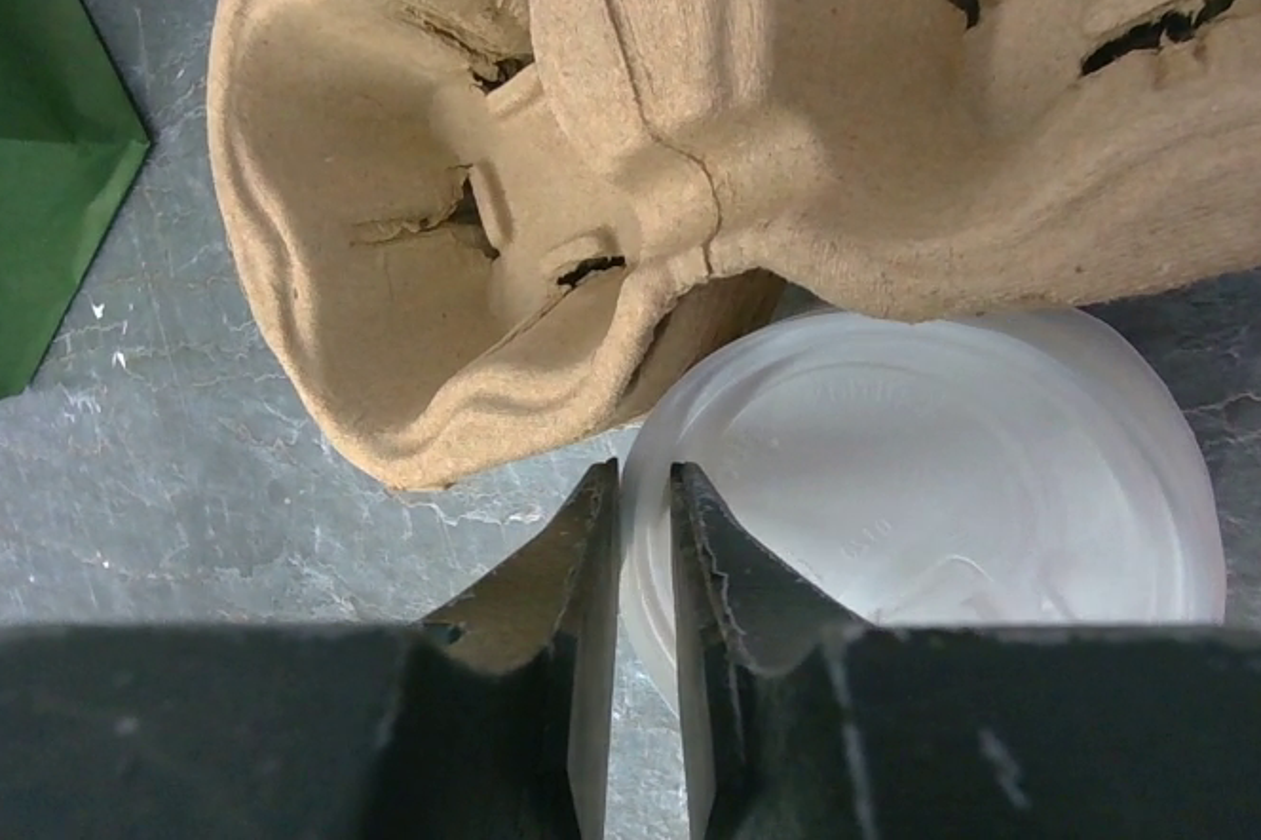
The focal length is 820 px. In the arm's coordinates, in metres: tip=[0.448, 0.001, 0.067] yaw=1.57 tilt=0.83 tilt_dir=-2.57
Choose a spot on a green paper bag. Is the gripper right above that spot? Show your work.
Green paper bag: pixel (0, 141)
Spot straight below the gripper: (644, 478)
Offset right in the picture ≈ -0.257 m
Offset up in the picture ≈ 0.071 m
Picture right, in the arm's axes = (cos(yaw), sin(yaw)) = (cos(1.57), sin(1.57)) = (0.001, 1.000)
Picture up, in the arm's axes = (-sin(yaw), cos(yaw)) = (-1.000, 0.001)
Move = offset right · picture right + offset up · picture up = -0.257 · (0.001, 1.000) + 0.071 · (-1.000, 0.001) = (-0.071, -0.257) m
Target = tip + move = (0.448, 0.001) + (-0.071, -0.257) = (0.377, -0.256) m
Distance to move = √((-0.071)² + (-0.257)²) = 0.267 m
Lined up (within 0.02 m)? 0.267 ≥ 0.02, so no
